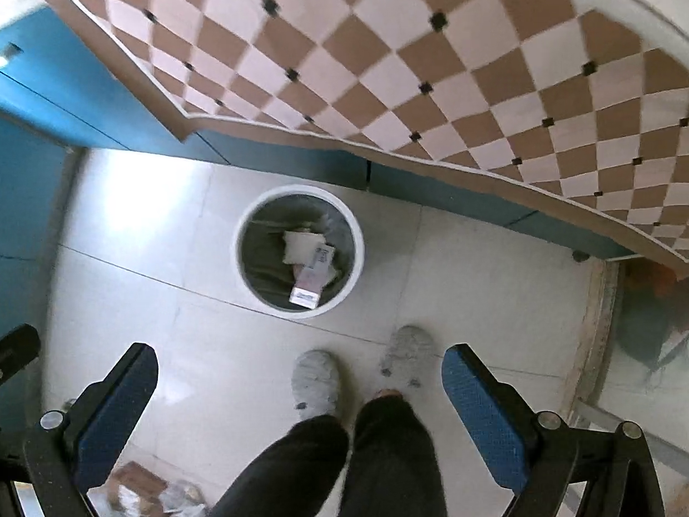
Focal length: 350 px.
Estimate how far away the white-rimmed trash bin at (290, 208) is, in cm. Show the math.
Actual size ≈ 27.0 cm
Opposite edges: (253, 297), (344, 203)
Size in pixels = √((344 − 253)² + (297 − 203)²) = 131 px
Distance = focal length × actual size ÷ size in pixels = 350 × 27.0 ÷ 131 = 72.1 cm
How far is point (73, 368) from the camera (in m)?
1.057
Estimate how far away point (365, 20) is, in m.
0.221
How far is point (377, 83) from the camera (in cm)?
29.8
